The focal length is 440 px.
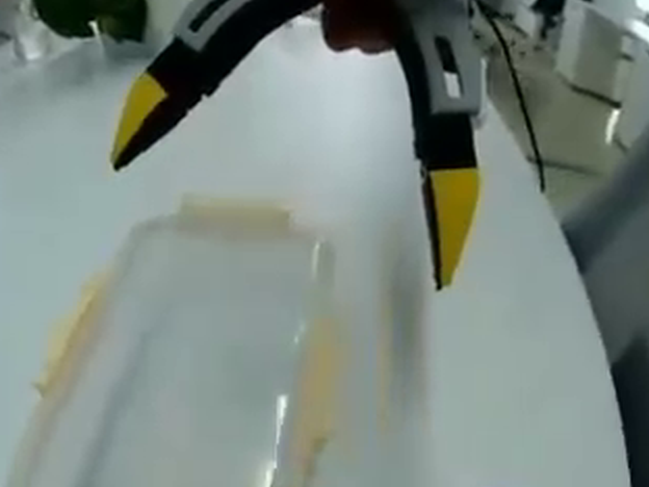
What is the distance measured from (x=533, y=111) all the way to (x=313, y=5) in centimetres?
289.9

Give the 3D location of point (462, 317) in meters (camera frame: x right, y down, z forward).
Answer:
(0.094, 0.046, 0.284)

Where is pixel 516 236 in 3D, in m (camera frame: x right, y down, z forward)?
(0.166, -0.011, 0.354)

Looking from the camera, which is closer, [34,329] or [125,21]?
[34,329]

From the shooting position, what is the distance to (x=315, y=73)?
1.929 feet

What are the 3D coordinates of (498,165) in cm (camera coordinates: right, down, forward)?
(18.5, -8.5, 43.8)

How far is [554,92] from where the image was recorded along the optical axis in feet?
9.803

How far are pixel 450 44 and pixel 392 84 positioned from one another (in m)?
0.429

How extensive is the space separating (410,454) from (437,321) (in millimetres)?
94

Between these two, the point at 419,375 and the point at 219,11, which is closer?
the point at 219,11

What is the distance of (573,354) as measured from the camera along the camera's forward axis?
268 mm

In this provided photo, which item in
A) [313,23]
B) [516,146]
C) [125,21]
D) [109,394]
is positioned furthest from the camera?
[313,23]

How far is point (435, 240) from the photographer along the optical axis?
0.180 metres

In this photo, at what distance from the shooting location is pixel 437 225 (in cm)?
17.8

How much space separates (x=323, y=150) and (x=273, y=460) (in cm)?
30.0

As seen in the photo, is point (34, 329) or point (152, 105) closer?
point (152, 105)

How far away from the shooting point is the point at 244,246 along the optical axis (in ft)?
1.047

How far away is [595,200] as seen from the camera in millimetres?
355

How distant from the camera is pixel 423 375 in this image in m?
0.249

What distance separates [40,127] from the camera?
18.71 inches

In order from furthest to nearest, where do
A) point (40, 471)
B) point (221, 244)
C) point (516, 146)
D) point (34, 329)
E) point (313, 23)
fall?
point (313, 23) → point (516, 146) → point (221, 244) → point (34, 329) → point (40, 471)

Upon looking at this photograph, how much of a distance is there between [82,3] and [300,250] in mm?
594

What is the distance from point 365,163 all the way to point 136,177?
0.214 metres
